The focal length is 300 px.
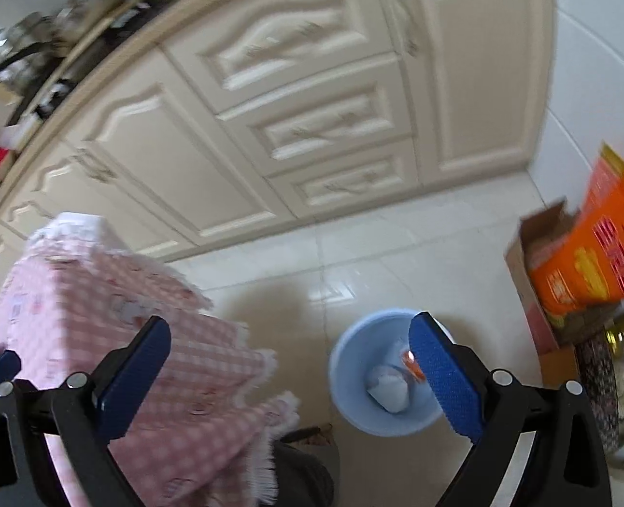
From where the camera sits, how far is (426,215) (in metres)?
0.907

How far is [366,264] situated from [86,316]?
784mm

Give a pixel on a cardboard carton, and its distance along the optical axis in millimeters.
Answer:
(522,276), 591 millimeters

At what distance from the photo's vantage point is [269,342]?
3.006ft

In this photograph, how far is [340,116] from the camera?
0.607m

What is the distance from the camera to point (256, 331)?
0.946 m

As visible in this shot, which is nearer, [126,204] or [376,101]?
[376,101]

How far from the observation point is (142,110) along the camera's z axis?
1.727 ft

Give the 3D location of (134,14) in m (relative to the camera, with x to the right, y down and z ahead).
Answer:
(-0.489, -0.665, 0.517)

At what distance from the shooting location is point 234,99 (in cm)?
54.5

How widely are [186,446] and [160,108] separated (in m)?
0.626

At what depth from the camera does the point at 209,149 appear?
66.4 centimetres

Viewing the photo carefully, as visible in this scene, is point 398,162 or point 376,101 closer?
point 376,101

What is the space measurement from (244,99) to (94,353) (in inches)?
21.18

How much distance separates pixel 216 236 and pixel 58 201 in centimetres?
61.3

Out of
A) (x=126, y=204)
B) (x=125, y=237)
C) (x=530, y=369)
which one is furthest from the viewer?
(x=125, y=237)

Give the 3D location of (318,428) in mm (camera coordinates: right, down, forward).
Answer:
(25, 462, 693)

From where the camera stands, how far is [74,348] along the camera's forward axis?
0.647 ft
